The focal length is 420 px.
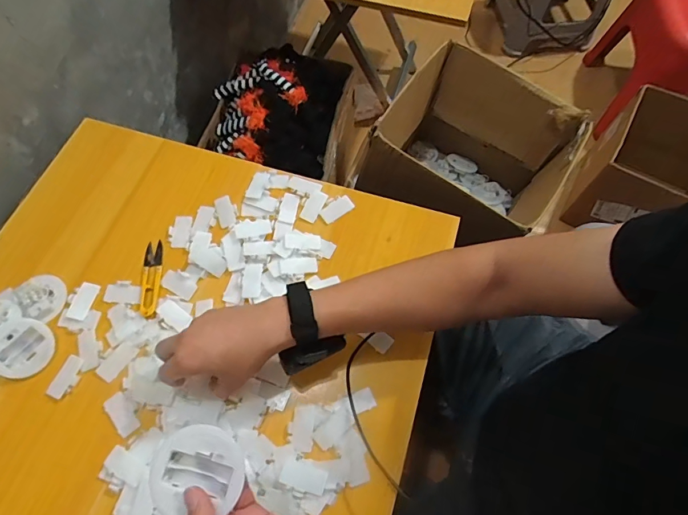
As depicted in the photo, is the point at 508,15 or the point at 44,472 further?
the point at 508,15

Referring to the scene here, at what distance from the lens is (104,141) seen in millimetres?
635

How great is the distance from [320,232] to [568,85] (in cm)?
131.5

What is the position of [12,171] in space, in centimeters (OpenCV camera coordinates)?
(-49.1, -12.7, 62.4)

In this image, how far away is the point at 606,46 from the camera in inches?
51.19

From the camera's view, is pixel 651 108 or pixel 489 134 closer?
pixel 489 134

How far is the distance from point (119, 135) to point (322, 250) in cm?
36.5

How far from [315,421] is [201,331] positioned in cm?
16.2

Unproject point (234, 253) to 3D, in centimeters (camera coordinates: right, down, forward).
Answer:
(-14.3, -0.6, 55.0)

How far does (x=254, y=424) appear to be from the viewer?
0.466 metres

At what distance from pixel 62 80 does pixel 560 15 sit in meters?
1.624

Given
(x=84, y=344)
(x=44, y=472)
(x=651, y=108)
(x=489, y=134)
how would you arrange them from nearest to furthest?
(x=44, y=472)
(x=84, y=344)
(x=489, y=134)
(x=651, y=108)

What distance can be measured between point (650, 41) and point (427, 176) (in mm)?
1210

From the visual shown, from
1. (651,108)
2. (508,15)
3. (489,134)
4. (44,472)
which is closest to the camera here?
(44,472)

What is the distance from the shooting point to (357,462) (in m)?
0.450

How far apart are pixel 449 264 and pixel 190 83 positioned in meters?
0.850

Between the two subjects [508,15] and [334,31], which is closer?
[334,31]

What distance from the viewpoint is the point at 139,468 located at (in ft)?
1.464

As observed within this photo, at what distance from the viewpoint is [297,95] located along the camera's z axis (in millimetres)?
870

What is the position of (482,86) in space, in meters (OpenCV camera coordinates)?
(0.252, -0.313, 0.769)

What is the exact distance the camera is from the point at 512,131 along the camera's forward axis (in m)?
0.804

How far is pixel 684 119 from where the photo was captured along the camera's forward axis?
1.037 m

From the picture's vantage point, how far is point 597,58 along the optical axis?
1330mm
